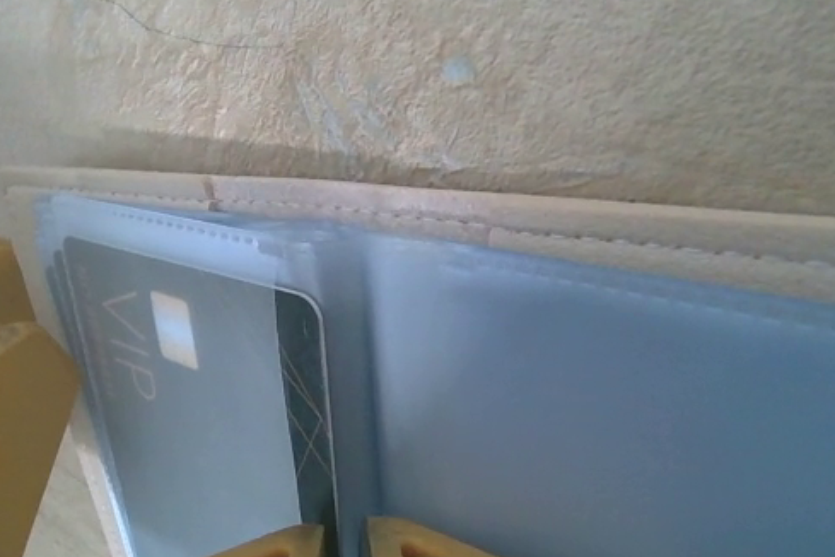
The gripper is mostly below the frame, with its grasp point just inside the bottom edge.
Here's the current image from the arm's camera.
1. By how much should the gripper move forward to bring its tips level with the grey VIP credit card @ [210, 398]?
I'd say 0.8 in.
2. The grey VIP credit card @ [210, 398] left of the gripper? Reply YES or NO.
YES
